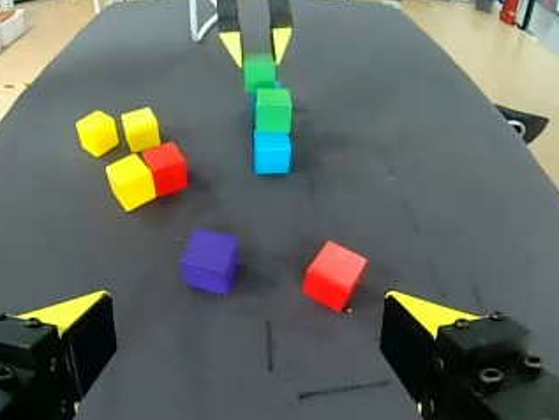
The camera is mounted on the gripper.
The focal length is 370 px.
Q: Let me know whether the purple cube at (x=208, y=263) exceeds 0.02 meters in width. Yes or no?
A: yes
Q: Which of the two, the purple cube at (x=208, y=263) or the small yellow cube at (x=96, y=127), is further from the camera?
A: The small yellow cube is deeper.
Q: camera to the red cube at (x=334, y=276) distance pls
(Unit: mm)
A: 220 millimeters or so.
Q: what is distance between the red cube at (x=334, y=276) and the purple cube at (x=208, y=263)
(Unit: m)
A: Around 0.078 meters.
